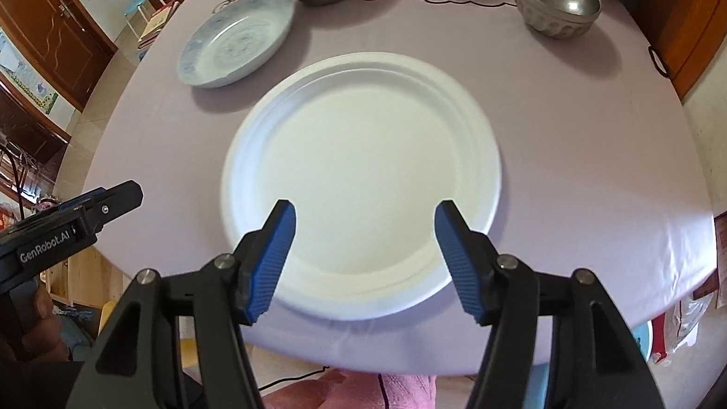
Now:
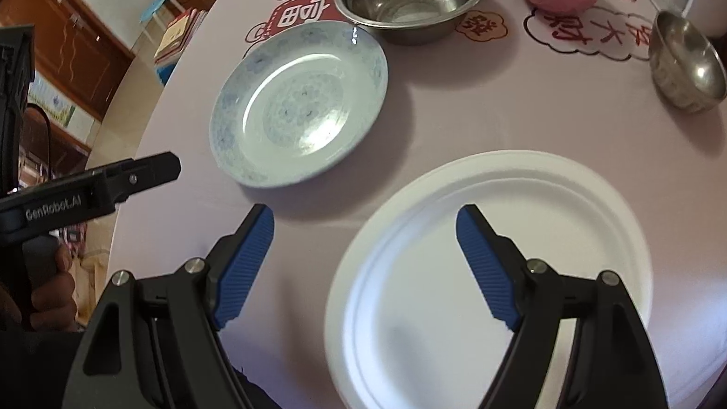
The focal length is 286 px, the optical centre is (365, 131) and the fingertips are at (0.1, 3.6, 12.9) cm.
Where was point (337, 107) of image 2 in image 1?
[261, 44]
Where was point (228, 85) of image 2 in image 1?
[194, 36]
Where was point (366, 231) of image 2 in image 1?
[255, 109]
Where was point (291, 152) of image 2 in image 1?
[227, 71]
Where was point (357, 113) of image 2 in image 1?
[272, 45]
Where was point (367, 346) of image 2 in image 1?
[248, 189]
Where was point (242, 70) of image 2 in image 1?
[205, 27]
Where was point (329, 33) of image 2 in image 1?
[266, 0]
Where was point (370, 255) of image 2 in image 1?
[255, 122]
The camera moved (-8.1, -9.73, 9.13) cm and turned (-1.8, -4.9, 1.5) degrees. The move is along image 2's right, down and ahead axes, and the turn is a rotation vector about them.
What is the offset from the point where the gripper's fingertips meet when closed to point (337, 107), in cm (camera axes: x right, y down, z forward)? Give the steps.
Match in image 1: (261, 44)
Lens distortion: too large to triangulate
Estimated depth ≈ 24.8 cm
Right of the camera = (x - centre x) · depth / focal length = (337 - 365) · 24.8 / 286 = -2.4 cm
Down from the camera = (y - centre y) · depth / focal length = (107 - 131) · 24.8 / 286 = -2.1 cm
Offset = (right, down, depth) - fingertips = (-2.4, -2.1, 24.8) - (0.1, 3.6, 12.9) = (-2.5, -5.7, 11.9) cm
Between the fingers? no
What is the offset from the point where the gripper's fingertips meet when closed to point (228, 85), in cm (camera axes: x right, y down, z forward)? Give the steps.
Match in image 1: (194, 36)
Lens distortion: too large to triangulate
Estimated depth ≈ 27.5 cm
Right of the camera ≈ -14.5 cm
Down from the camera ≈ -4.8 cm
Offset = (right, down, depth) - fingertips = (-14.5, -4.8, 27.5) - (0.1, 3.6, 12.9) = (-14.6, -8.4, 14.6) cm
Between the fingers? no
